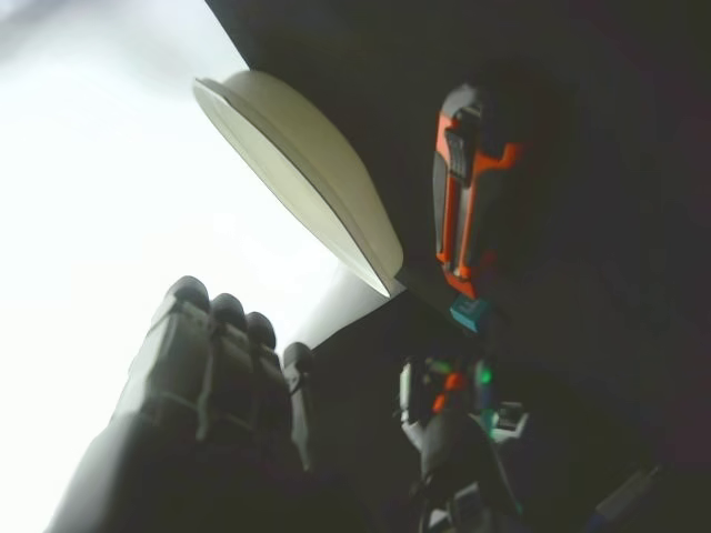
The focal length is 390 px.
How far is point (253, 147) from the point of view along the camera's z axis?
35.9 cm
